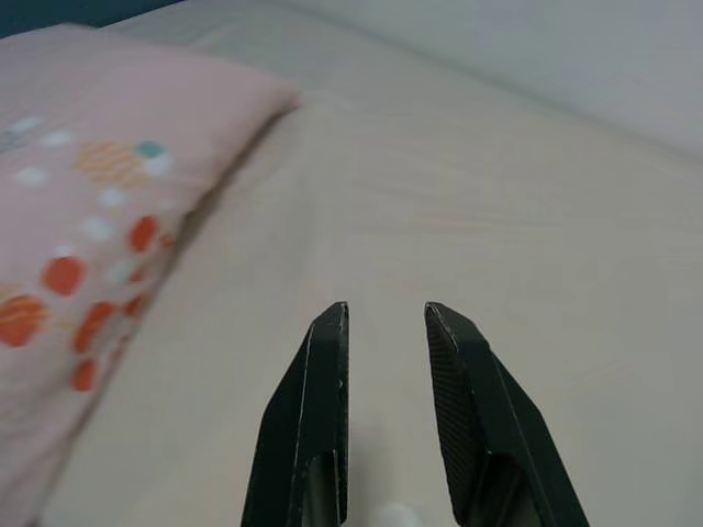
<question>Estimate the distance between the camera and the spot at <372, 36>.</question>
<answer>88.2 cm</answer>
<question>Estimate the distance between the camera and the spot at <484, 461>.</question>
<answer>6.9 cm</answer>
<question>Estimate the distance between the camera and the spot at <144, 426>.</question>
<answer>35.6 cm</answer>
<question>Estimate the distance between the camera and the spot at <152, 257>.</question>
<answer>41.1 cm</answer>
